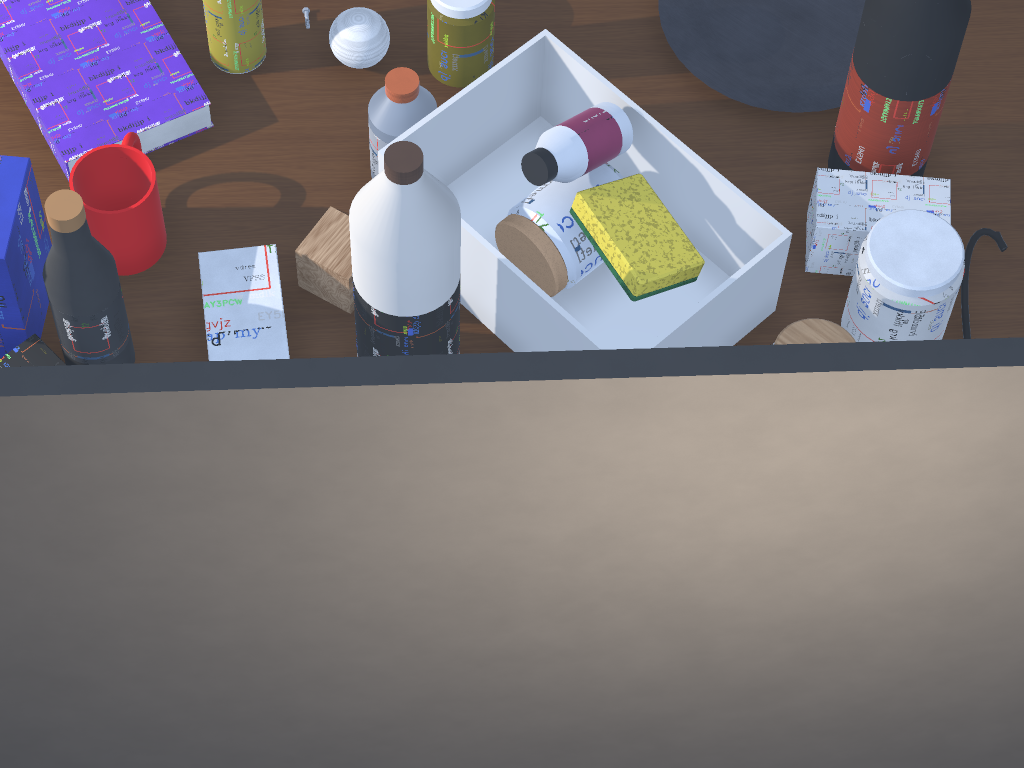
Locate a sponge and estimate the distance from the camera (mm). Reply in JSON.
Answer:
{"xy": [636, 237], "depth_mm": 1987}

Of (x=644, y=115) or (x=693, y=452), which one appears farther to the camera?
(x=644, y=115)

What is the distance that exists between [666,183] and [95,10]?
56.5 centimetres

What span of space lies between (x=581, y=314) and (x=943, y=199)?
0.333m

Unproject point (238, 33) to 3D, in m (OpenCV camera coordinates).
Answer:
(-0.250, -0.321, 2.157)

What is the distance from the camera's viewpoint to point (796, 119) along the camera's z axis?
220.1 cm

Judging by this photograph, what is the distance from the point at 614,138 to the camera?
2028 millimetres

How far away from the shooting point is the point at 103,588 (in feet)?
5.233

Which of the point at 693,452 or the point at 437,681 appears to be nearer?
the point at 693,452

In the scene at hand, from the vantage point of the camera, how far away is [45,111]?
214.1cm

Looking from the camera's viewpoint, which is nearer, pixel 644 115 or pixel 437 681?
pixel 437 681

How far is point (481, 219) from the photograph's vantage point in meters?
2.130

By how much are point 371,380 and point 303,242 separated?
2.234 feet

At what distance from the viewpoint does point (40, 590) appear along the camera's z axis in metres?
1.593

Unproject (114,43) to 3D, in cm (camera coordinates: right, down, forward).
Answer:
(-36.8, -31.6, 218.4)

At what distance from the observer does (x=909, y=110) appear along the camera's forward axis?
2.030 meters

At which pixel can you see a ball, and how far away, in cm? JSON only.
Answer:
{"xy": [359, 37], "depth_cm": 217.3}

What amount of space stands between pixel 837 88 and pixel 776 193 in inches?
5.09

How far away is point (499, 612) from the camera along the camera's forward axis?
65.29 inches
